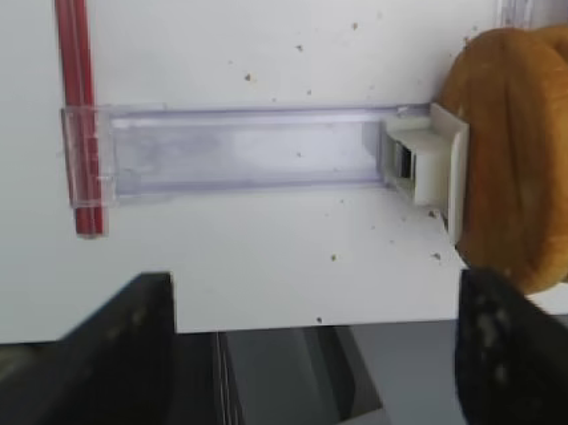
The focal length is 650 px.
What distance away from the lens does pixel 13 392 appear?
0.264 ft

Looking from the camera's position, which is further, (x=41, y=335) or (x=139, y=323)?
(x=41, y=335)

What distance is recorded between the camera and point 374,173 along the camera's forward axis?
267 millimetres

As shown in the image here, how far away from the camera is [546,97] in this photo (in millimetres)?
179

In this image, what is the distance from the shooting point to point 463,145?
21.5 cm

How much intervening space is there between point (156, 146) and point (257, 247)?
0.059m

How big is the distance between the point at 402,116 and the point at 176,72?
0.090 metres

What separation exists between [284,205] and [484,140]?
9.1 centimetres

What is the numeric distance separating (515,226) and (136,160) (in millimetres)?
143

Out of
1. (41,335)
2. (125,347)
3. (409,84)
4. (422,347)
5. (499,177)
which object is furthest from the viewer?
(422,347)

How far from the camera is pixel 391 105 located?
0.257 metres

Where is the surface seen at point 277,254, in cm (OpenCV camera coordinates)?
(-0.3, 1.8, 27.7)

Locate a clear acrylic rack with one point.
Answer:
[246,145]

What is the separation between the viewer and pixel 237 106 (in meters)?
0.252

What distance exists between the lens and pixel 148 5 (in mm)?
235

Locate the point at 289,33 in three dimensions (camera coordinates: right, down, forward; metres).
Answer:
(0.002, -0.068, 0.244)

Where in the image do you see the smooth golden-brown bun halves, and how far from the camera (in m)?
(564, 173), 0.175 m

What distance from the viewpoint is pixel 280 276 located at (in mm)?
281

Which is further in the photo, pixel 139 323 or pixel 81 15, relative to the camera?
pixel 81 15
